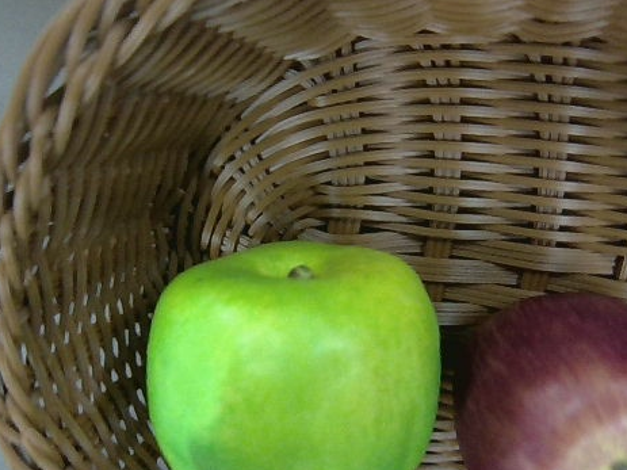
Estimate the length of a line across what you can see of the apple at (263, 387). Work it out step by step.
True span ≈ 8.0 cm
Edges: (148, 387), (438, 387)
Apparent span = 438 - 148 = 290 px
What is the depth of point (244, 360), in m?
0.156
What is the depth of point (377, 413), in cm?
16.1
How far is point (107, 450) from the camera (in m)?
0.196
